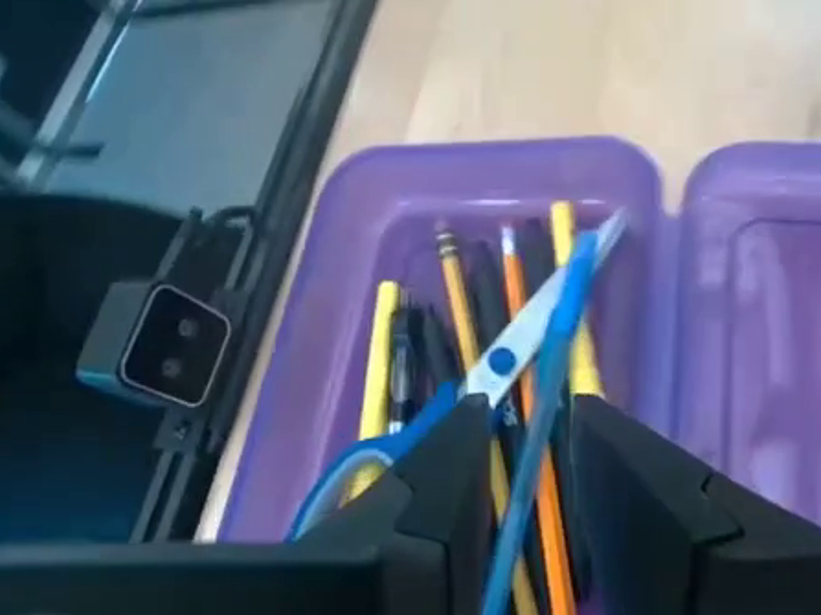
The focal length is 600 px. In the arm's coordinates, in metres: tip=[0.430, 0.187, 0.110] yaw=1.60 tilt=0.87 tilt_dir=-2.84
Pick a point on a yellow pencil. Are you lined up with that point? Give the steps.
Yellow pencil: pixel (447, 245)
Where the gripper would land if lowered vertically: (605, 521)
Error right in the image ≈ -0.052 m
Error up in the image ≈ 0.110 m
Image right, in the arm's axes = (cos(yaw), sin(yaw)) = (cos(1.60), sin(1.60)) = (-0.029, 1.000)
Image up, in the arm's axes = (-sin(yaw), cos(yaw)) = (-1.000, -0.029)
Move = error right × image right + error up × image up = -0.052 × (-0.029, 1.000) + 0.110 × (-1.000, -0.029) = (-0.108, -0.055) m
Goal = tip + move = (0.430, 0.187) + (-0.108, -0.055) = (0.322, 0.132) m
Distance to move = √((-0.108)² + (-0.055)²) = 0.121 m
Lined up (within 0.02 m)? 0.121 ≥ 0.02, so no
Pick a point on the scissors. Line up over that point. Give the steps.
Scissors: pixel (491, 377)
Where the gripper would land if lowered vertically: (605, 521)
Error right in the image ≈ -0.034 m
Error up in the image ≈ 0.047 m
Image right, in the arm's axes = (cos(yaw), sin(yaw)) = (cos(1.60), sin(1.60)) = (-0.029, 1.000)
Image up, in the arm's axes = (-sin(yaw), cos(yaw)) = (-1.000, -0.029)
Move = error right × image right + error up × image up = -0.034 × (-0.029, 1.000) + 0.047 × (-1.000, -0.029) = (-0.046, -0.035) m
Goal = tip + move = (0.430, 0.187) + (-0.046, -0.035) = (0.384, 0.152) m
Distance to move = √((-0.046)² + (-0.035)²) = 0.058 m
Lined up to begin with (within 0.02 m)? 0.058 ≥ 0.02, so no
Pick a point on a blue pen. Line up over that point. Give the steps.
Blue pen: pixel (581, 267)
Where the gripper would land if lowered vertically: (605, 521)
Error right in the image ≈ 0.001 m
Error up in the image ≈ 0.084 m
Image right, in the arm's axes = (cos(yaw), sin(yaw)) = (cos(1.60), sin(1.60)) = (-0.029, 1.000)
Image up, in the arm's axes = (-sin(yaw), cos(yaw)) = (-1.000, -0.029)
Move = error right × image right + error up × image up = 0.001 × (-0.029, 1.000) + 0.084 × (-1.000, -0.029) = (-0.084, -0.001) m
Goal = tip + move = (0.430, 0.187) + (-0.084, -0.001) = (0.346, 0.186) m
Distance to move = √((-0.084)² + (-0.001)²) = 0.084 m
Lined up to begin with (within 0.02 m)? 0.084 ≥ 0.02, so no
